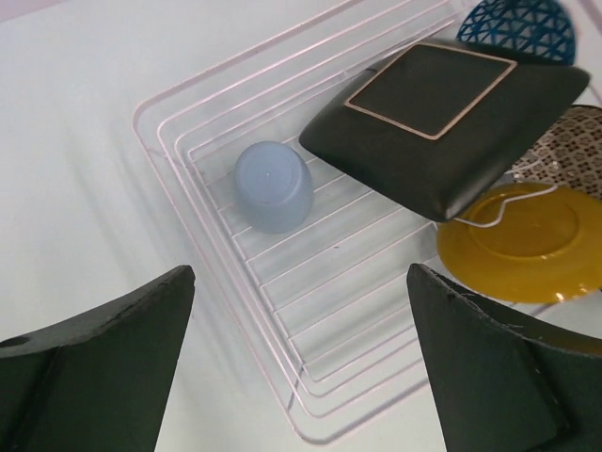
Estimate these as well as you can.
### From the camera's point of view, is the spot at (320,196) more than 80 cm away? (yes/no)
No.

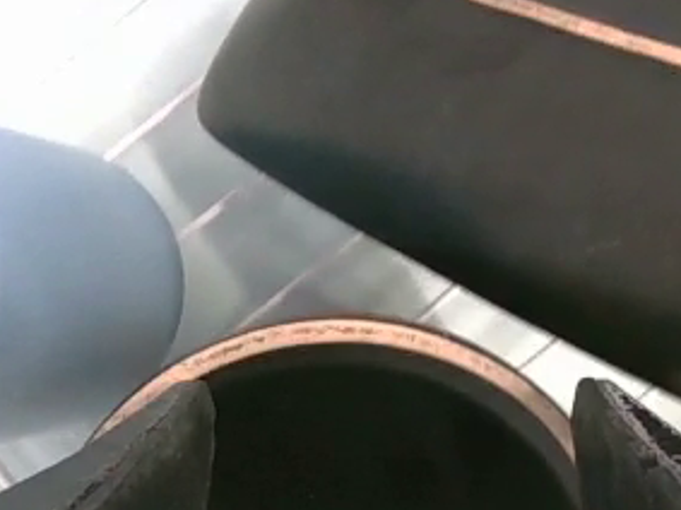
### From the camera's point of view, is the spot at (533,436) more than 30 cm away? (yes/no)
No.

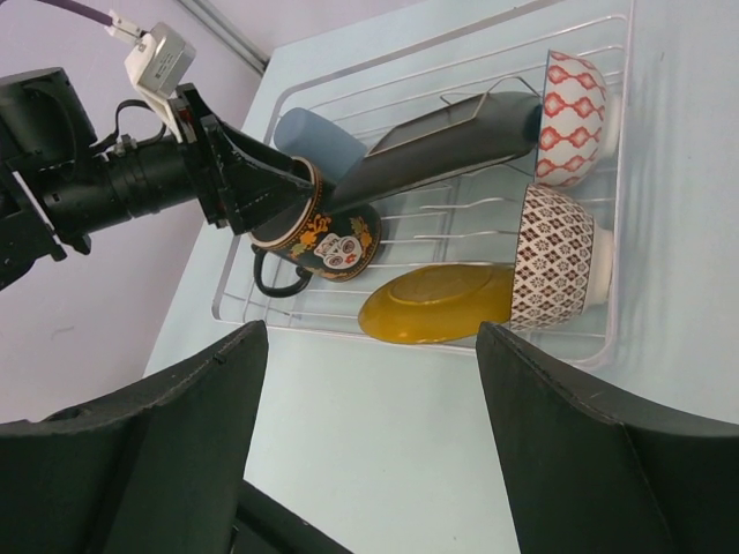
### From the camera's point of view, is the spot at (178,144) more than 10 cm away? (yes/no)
Yes.

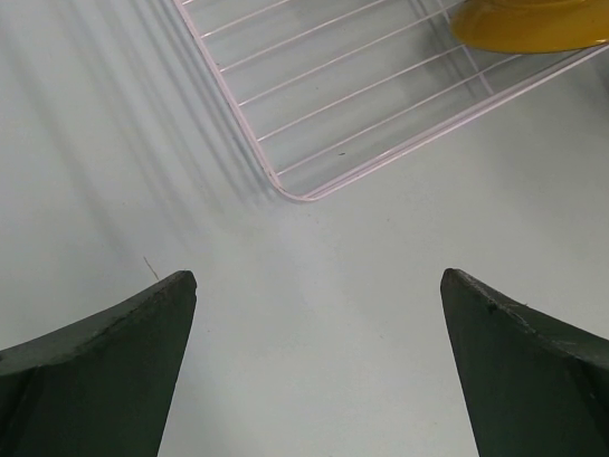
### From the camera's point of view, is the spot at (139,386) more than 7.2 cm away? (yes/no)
Yes.

